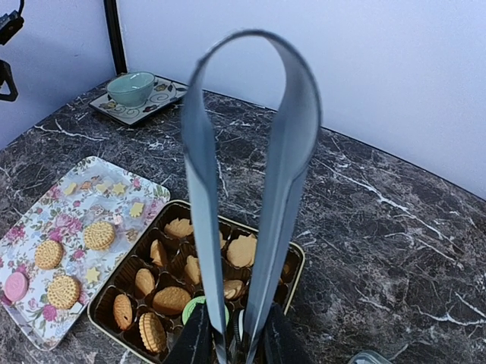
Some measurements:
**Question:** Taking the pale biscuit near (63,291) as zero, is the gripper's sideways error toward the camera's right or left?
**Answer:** right

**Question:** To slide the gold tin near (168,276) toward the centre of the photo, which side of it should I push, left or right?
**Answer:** left

